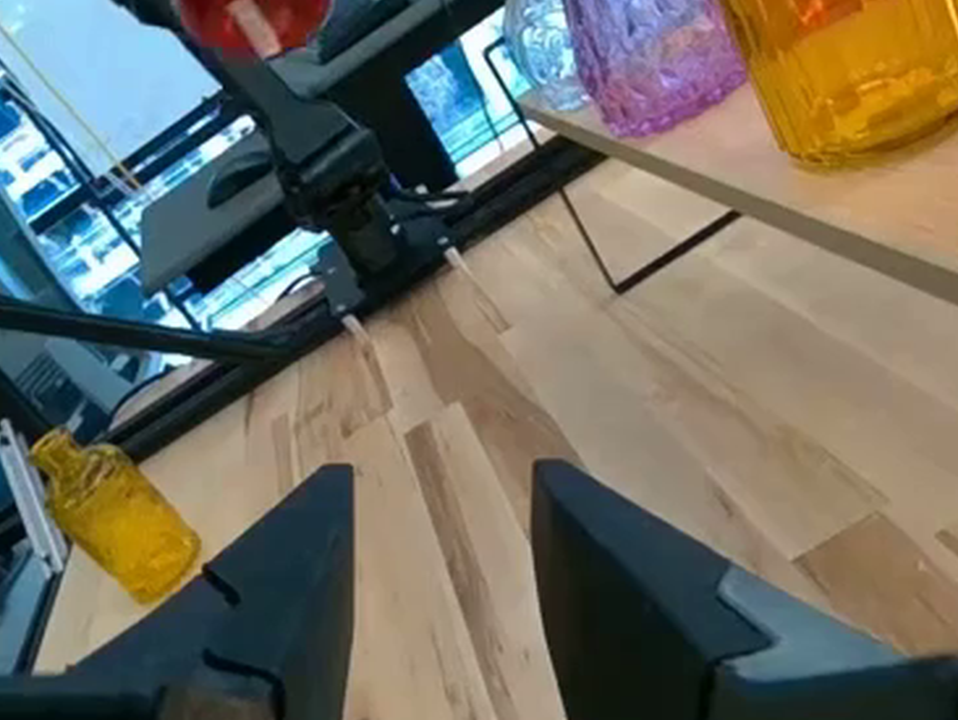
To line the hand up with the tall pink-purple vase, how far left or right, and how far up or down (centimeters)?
In the plane at right angles to the fingers, the tool must move to align with the tall pink-purple vase by 10.3 centimeters right and 4.7 centimeters up.
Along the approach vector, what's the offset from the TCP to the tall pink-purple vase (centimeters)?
The along-axis distance from the fingertips to the tall pink-purple vase works out to 25.6 centimeters.
